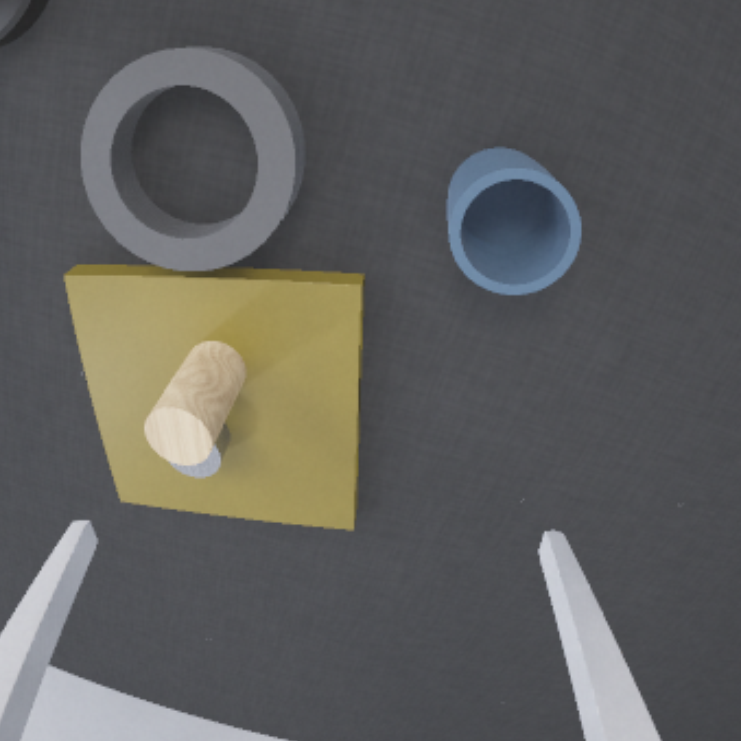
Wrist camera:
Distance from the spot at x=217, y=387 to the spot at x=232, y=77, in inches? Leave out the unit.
6

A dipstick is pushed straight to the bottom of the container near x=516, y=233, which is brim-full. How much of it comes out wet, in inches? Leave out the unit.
2

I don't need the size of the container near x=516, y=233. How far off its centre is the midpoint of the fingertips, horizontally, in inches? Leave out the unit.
2

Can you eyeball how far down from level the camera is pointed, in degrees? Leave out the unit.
58

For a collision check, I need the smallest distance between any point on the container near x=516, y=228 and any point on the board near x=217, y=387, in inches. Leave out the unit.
2

